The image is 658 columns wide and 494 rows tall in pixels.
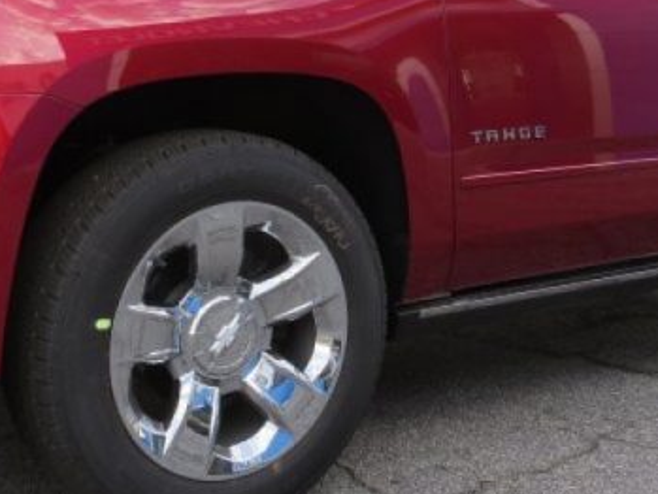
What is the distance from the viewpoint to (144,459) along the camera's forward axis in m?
2.30

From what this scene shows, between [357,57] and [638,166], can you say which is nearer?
[357,57]

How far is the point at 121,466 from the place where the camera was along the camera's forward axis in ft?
7.43

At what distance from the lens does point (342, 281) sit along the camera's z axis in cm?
253

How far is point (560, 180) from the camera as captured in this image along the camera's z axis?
2.95 meters

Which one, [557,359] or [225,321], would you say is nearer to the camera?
[225,321]

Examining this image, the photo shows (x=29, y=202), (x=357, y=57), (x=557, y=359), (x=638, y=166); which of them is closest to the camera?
(x=29, y=202)

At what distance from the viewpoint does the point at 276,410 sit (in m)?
2.48

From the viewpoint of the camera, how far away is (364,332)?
8.47 feet

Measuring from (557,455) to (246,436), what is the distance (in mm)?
885

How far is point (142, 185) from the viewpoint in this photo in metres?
2.23

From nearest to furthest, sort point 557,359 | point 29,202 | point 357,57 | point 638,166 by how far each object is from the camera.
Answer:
point 29,202 → point 357,57 → point 638,166 → point 557,359

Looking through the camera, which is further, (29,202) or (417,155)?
(417,155)

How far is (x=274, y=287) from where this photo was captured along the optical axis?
8.05ft

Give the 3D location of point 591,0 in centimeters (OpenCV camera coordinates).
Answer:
(68, -64, 296)

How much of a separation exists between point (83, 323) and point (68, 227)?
184 mm

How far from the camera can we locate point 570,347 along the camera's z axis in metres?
4.08

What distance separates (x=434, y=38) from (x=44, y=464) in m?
1.26

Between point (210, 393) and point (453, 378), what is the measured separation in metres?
1.40

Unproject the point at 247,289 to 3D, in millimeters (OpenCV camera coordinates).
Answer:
(-171, 88, 2435)

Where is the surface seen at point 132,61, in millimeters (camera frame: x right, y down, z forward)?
(-378, -357, 2184)

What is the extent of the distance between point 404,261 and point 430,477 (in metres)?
0.52

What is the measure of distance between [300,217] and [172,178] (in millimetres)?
323
